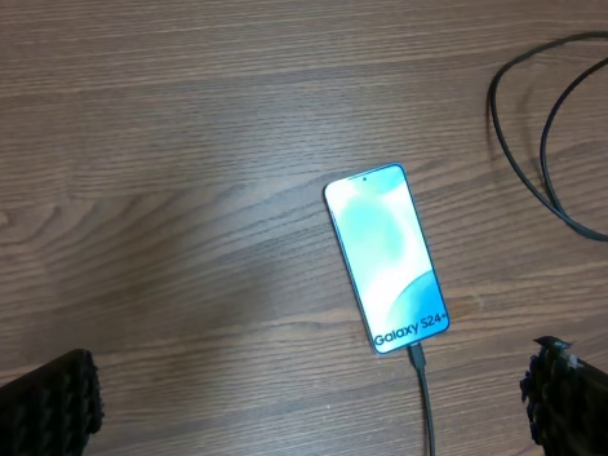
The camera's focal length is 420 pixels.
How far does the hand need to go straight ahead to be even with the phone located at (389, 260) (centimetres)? approx. 24.9 centimetres
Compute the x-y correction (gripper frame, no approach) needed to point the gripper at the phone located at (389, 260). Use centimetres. 7.8 centimetres right / 12.0 centimetres down
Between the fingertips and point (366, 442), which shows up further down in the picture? point (366, 442)
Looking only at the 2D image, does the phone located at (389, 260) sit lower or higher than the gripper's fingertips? higher
